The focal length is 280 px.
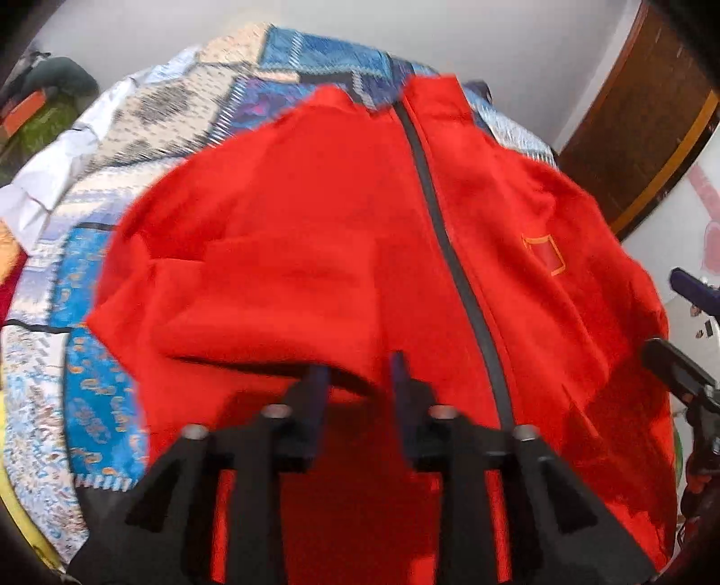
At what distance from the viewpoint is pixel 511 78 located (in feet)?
3.593

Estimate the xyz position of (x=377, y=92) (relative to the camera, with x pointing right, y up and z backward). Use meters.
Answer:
(0.029, 0.335, -0.382)

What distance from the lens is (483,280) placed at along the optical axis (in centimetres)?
18.0

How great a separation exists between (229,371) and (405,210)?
16.1 centimetres

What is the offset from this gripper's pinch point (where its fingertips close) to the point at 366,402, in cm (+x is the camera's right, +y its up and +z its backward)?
(0.3, -2.4, -0.6)

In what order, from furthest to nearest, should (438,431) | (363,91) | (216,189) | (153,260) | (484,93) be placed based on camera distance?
1. (484,93)
2. (363,91)
3. (216,189)
4. (153,260)
5. (438,431)

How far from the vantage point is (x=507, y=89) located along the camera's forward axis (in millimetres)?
1173

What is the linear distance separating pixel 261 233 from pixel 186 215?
3.29 inches

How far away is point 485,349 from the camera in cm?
16.2

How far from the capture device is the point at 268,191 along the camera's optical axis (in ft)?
0.639

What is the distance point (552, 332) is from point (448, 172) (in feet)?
0.497

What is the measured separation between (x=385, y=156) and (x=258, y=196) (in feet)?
0.354

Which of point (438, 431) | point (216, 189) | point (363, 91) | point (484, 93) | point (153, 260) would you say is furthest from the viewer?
point (484, 93)

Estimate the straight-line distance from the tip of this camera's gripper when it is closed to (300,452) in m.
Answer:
0.066

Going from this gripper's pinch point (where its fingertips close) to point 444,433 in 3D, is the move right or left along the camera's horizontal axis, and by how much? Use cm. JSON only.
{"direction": "right", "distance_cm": 2.6}

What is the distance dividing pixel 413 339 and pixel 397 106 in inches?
8.92

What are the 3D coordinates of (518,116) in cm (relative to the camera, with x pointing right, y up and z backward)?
(105.5, 116.7, -136.3)

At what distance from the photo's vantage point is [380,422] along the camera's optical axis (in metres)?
0.136

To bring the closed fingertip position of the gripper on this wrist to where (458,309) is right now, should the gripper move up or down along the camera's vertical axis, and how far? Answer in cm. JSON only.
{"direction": "up", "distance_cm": 2.2}

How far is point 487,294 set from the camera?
0.576ft

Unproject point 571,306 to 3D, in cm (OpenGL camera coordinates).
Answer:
(16.7, -1.3, -17.3)

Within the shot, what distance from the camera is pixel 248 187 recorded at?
0.197m

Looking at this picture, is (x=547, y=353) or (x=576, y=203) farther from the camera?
(x=576, y=203)

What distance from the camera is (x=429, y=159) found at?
0.212 metres

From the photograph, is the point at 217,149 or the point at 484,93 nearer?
the point at 217,149

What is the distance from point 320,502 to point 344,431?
0.151ft
